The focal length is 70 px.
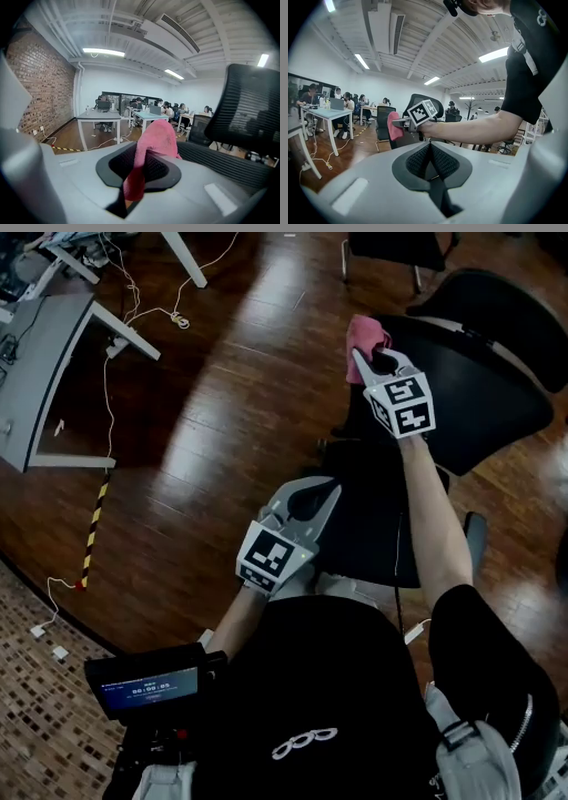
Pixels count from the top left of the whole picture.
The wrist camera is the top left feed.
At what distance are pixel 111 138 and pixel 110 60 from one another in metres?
2.73

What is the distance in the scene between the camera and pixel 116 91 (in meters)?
2.94

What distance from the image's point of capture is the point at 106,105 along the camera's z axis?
170.4 cm

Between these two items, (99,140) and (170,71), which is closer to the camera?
(99,140)

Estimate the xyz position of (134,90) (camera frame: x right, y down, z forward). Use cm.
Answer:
(-29.8, -98.5, 325.6)

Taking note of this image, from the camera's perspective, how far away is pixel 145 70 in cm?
275.7

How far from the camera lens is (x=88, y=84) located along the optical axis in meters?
2.35

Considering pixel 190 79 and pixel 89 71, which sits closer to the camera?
pixel 89 71

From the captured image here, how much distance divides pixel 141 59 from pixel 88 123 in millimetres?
3438

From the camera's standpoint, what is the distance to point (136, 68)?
8.535 feet

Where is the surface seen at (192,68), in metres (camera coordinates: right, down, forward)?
(2.303, -1.851, 2.215)

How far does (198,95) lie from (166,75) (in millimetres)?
1949

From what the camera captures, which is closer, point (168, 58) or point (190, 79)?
point (168, 58)

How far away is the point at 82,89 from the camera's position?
228.0 cm

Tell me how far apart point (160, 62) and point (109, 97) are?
281.1 cm

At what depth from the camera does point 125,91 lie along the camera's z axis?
3096 mm

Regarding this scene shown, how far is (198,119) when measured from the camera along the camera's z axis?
939 mm

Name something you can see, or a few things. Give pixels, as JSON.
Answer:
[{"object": "pink cloth", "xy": [155, 136]}, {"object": "headrest", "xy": [251, 105]}]
